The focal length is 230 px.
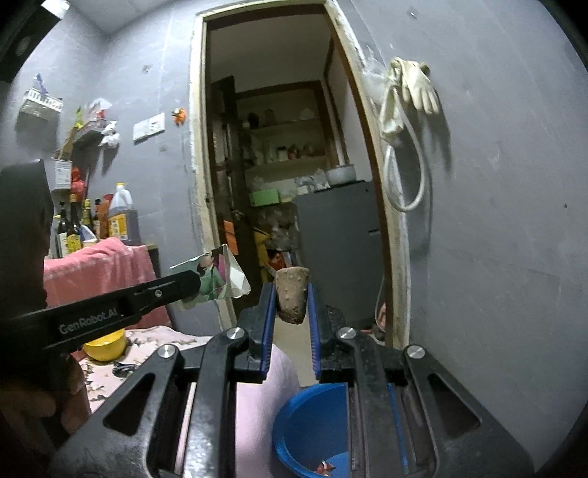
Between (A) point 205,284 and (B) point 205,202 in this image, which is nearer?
(A) point 205,284

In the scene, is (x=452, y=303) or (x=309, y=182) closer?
(x=452, y=303)

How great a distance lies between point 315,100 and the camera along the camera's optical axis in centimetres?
197.3

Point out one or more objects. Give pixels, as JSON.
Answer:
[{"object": "blue bin", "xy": [312, 430]}, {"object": "yellow bowl", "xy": [105, 344]}]

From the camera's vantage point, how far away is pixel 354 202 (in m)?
1.162

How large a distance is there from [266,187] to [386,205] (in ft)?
4.771

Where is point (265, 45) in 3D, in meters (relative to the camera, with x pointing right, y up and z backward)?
(-0.189, 1.487, -1.311)

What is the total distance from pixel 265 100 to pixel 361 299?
2.001 meters

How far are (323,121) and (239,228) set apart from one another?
1.272 m

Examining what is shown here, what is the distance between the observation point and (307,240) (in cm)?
115.5

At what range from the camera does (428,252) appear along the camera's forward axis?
765mm

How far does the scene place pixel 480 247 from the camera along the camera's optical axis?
464 millimetres

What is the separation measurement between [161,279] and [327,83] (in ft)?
7.395

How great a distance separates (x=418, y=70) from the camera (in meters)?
0.484

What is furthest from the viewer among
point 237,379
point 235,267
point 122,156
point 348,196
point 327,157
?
point 327,157

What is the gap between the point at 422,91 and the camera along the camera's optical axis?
47.7 cm

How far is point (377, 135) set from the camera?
78.1 centimetres

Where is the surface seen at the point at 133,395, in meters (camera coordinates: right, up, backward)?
(-0.048, -0.050, -0.043)
